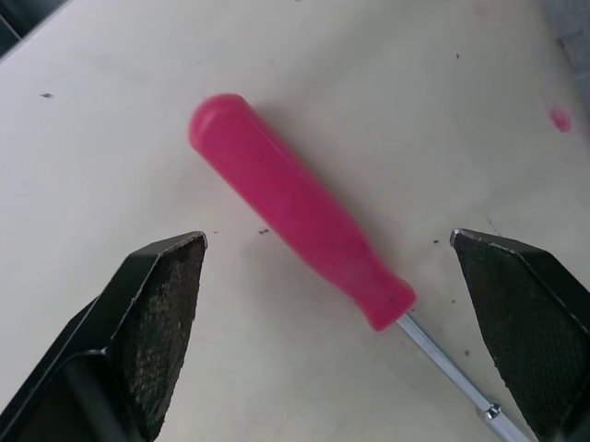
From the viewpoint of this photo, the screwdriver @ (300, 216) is 11.2 cm away.
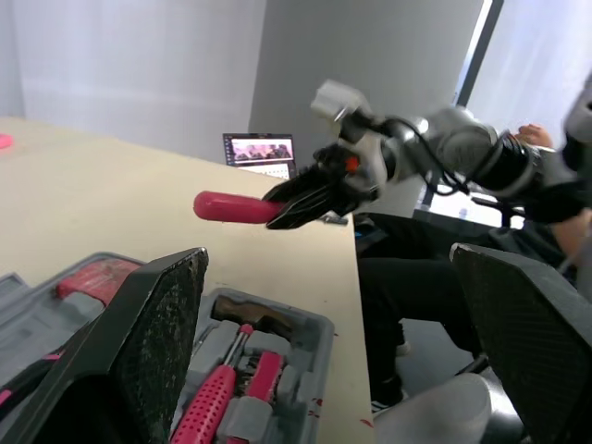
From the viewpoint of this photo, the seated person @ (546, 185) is 35.5 cm away.
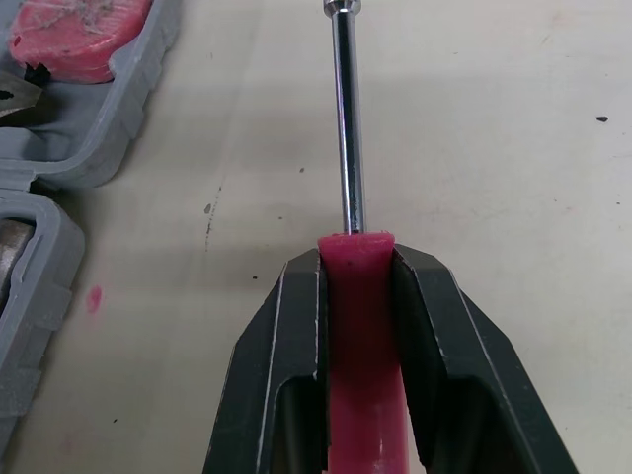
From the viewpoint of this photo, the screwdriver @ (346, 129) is 10.0 cm away.
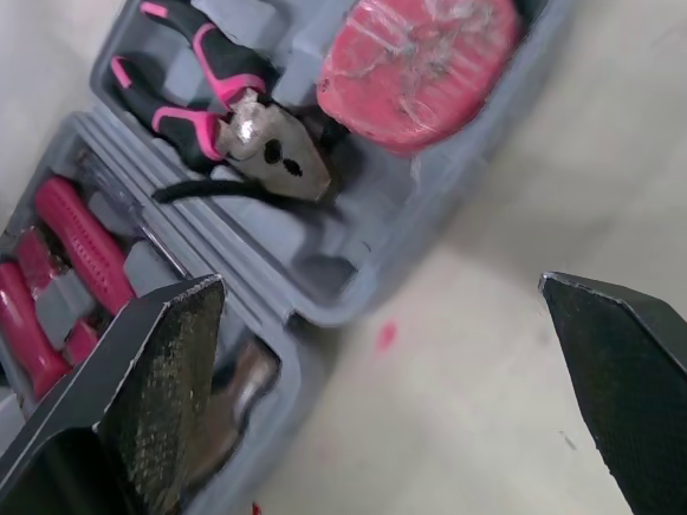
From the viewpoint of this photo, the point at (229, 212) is 17.2 cm away.
